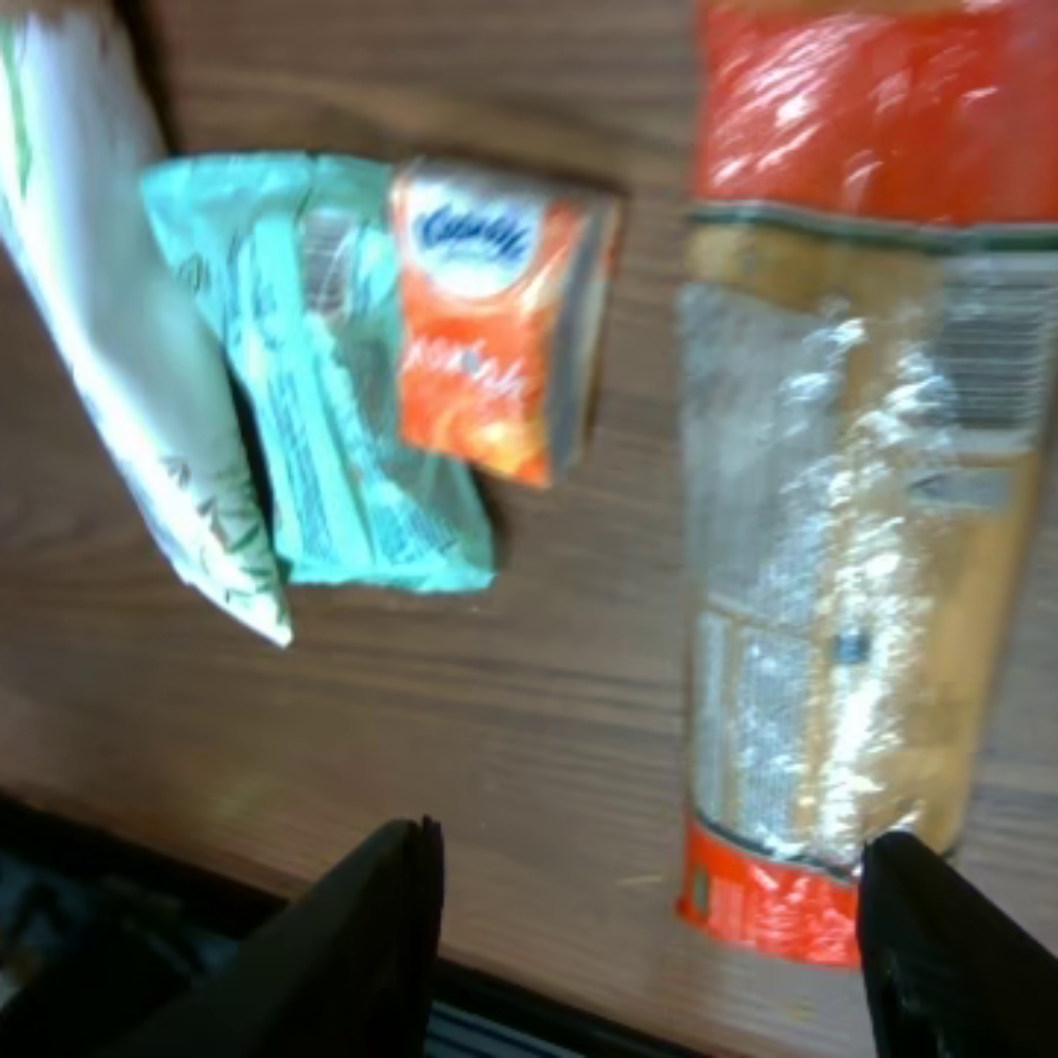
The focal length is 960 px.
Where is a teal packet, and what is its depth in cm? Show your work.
Position in the image: (271, 230)
Edges: (258, 154), (378, 582)
Size in pixels = sqrt((378 - 258)^2 + (582 - 154)^2) = 445 px
Real size: about 12.2 cm
Depth = focal length * real size / size in pixels = 960 * 12.2 / 445 = 26.3 cm
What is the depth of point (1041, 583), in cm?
25.0
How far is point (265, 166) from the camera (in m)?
0.250
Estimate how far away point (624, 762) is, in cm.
33.3
